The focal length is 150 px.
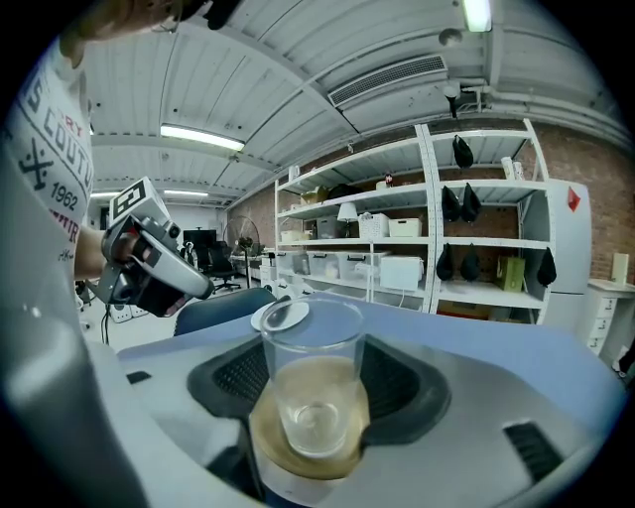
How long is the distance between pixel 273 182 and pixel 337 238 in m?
2.44

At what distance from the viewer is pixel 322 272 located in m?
1.63

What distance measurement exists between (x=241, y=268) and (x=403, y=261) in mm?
4085

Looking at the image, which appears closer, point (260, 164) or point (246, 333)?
point (246, 333)

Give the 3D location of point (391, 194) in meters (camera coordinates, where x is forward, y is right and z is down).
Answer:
(1.132, 0.628, -0.542)

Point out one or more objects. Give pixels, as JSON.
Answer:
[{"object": "clear drinking glass", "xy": [316, 342]}]

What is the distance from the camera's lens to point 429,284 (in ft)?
3.16

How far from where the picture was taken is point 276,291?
215.7 centimetres

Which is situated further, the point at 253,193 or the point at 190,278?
the point at 253,193

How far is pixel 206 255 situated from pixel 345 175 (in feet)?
15.99

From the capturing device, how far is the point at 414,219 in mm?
1020

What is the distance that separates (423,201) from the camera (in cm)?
129.8

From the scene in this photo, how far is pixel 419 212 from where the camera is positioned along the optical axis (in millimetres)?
1456

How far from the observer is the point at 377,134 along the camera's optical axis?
1594 mm

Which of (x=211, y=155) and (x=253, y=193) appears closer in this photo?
(x=211, y=155)

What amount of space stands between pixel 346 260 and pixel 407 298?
0.63 m

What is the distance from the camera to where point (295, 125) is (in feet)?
5.95

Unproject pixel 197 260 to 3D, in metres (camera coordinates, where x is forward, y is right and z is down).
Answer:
(3.994, -3.770, 0.047)
